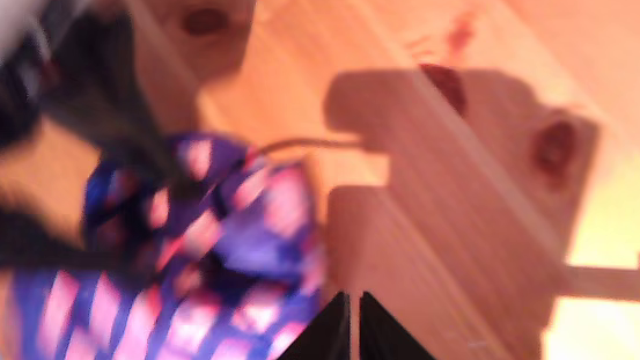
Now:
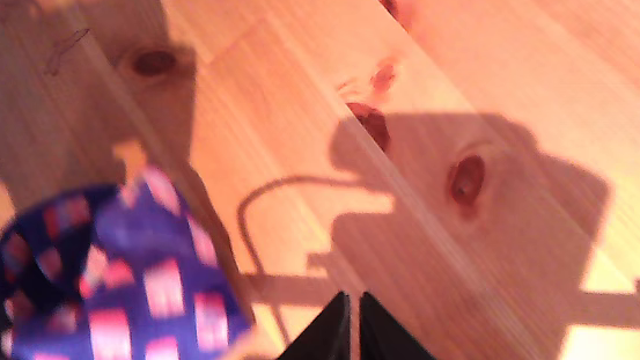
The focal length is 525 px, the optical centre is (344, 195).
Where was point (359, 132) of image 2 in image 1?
[432, 95]
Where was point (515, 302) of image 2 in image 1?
[609, 281]
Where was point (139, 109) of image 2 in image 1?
[190, 70]
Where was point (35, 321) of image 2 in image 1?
moved
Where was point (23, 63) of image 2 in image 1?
hidden
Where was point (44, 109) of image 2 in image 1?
hidden
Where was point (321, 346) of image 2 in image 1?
on the gripper
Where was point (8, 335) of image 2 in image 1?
moved
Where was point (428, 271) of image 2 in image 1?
[510, 246]
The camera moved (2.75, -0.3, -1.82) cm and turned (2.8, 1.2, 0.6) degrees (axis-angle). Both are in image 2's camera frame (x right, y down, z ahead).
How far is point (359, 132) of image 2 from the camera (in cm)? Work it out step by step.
In image 1: (432, 95)
Lens distortion: small
With the camera's turn undone = (432, 95) rotated by (-2.8, -1.2, -0.6) degrees = (419, 121)
Disparity in x = 419 - 359 = 60 px
Pixels from centre = 419 - 344 = 75 px
Depth = (focal length × move right - pixels from centre × move ahead) / disparity = (525 × 2.75 - 75 × (-1.82)) / 60 = (1443.75 - (-136.5)) / 60 = 1580.25 / 60 = 26.3 cm
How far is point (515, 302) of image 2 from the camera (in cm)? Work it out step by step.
In image 1: (609, 281)
Lens distortion: small
With the camera's turn undone = (609, 281) rotated by (-2.8, -1.2, -0.6) degrees = (599, 304)
Disparity in x = 599 - 515 = 84 px
Pixels from centre = 599 - 344 = 255 px
Depth = (focal length × move right - pixels from centre × move ahead) / disparity = (525 × 2.75 - 255 × (-1.82)) / 84 = (1443.75 - (-464.1)) / 84 = 1907.85 / 84 = 22.7 cm
